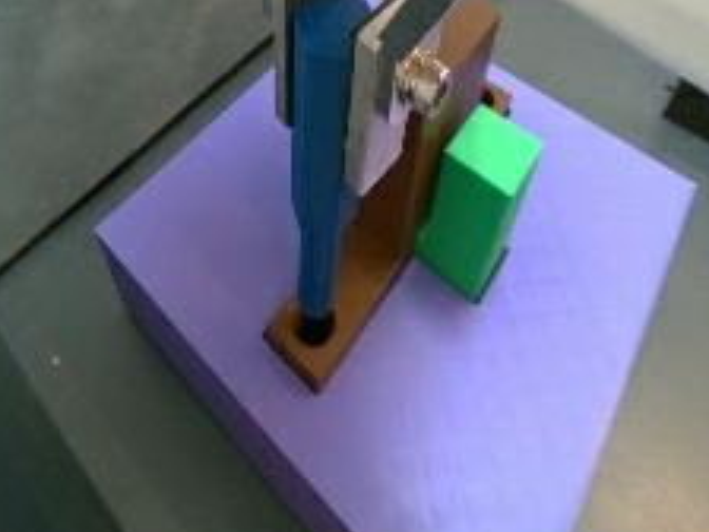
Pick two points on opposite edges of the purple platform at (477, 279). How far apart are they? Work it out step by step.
Real size ≈ 24.0 cm
Edge pixels: (263, 473), (625, 146)
Size in the image = √((625 − 263)² + (473 − 146)²) = 488 px
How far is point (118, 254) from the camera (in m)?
0.25
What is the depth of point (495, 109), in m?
0.28
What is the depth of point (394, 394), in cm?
21.0
